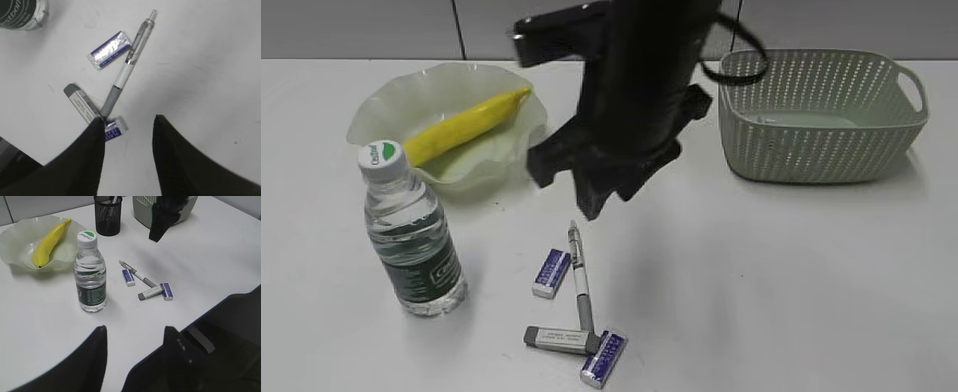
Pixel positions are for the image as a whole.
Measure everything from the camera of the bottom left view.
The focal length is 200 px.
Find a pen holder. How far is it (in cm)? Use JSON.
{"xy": [108, 216], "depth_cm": 57.8}
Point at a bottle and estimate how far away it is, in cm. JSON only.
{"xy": [89, 273], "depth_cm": 34.6}
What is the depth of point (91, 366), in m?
0.083
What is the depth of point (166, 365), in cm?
10.9
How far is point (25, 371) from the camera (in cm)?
33.2
